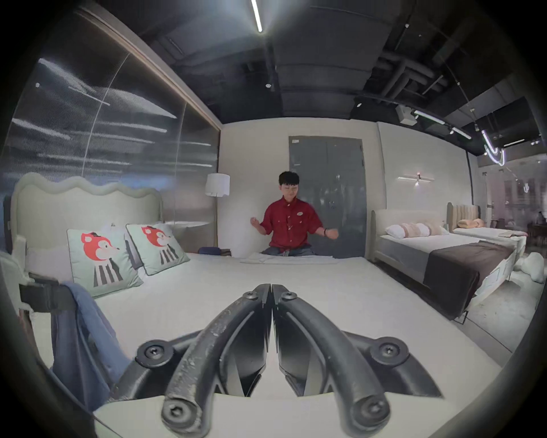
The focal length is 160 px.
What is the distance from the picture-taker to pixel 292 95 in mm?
2141

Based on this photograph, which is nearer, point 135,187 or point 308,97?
point 135,187

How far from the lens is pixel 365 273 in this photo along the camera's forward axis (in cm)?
88.9

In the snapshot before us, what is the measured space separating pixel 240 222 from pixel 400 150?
3.56 meters

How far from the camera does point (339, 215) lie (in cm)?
274.5

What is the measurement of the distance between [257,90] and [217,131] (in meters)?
1.29

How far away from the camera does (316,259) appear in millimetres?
1205

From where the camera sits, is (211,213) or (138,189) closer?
(138,189)

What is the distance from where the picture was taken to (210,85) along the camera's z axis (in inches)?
101.18

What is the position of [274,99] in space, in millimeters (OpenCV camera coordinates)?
(31, -2509, 2797)

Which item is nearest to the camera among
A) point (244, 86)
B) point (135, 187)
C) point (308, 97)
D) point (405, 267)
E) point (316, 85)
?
point (135, 187)

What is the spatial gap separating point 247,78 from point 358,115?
2399 millimetres

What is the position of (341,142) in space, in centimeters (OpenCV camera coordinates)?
(129.4, -146.3, 268.3)

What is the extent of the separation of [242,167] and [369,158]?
95.97 inches

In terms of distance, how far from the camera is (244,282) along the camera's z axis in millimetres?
851

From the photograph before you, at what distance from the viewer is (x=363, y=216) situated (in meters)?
2.69

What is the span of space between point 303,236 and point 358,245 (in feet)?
5.80

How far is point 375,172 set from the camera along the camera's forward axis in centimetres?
261.2

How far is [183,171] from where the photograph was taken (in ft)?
6.35

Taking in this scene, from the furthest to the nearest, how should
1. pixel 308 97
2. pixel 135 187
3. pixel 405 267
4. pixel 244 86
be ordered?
1. pixel 244 86
2. pixel 308 97
3. pixel 405 267
4. pixel 135 187

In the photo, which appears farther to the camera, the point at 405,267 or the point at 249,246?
the point at 249,246

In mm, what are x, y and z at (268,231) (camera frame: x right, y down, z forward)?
(-48, 122, 1626)

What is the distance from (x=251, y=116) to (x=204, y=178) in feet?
5.36
